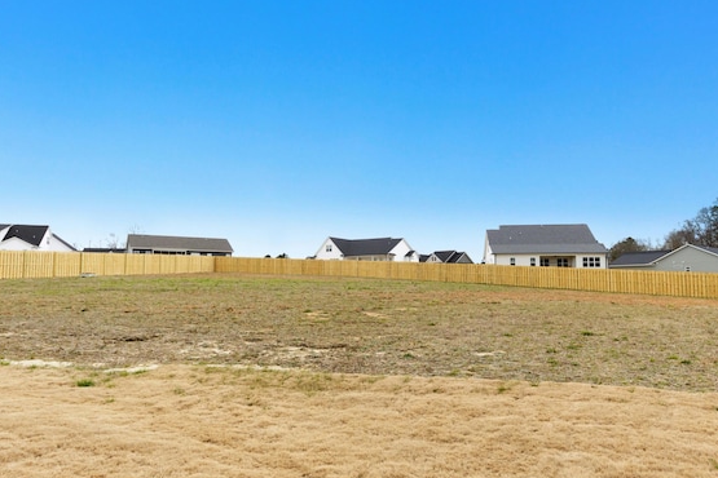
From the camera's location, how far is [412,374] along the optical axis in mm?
5836

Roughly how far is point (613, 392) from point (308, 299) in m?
13.2

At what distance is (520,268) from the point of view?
101ft

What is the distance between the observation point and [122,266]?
35.1m

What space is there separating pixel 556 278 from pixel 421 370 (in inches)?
1030

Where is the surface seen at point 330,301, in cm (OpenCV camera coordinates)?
(-106, 236, 1647)

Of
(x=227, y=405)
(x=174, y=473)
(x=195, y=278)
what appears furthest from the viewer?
(x=195, y=278)

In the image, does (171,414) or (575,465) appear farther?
(171,414)

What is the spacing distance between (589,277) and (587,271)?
33 cm

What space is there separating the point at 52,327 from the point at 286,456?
8514 millimetres

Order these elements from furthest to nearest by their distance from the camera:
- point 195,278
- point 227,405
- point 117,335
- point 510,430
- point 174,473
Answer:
point 195,278
point 117,335
point 227,405
point 510,430
point 174,473

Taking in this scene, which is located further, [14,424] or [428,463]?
[14,424]

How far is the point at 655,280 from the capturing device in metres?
24.8

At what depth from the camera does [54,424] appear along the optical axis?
385 cm

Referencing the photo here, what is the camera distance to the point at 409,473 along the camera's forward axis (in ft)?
10.0

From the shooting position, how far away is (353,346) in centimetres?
792

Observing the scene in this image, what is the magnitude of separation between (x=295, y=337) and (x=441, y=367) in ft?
11.6

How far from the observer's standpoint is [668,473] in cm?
303

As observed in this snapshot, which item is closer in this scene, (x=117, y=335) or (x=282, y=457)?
(x=282, y=457)

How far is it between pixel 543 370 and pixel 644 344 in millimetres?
3817

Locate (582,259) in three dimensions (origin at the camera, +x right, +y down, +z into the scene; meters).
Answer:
(20.00, 1.84, 39.26)

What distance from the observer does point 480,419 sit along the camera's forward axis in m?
4.05

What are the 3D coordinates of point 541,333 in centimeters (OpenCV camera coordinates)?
(396, 208, 952)
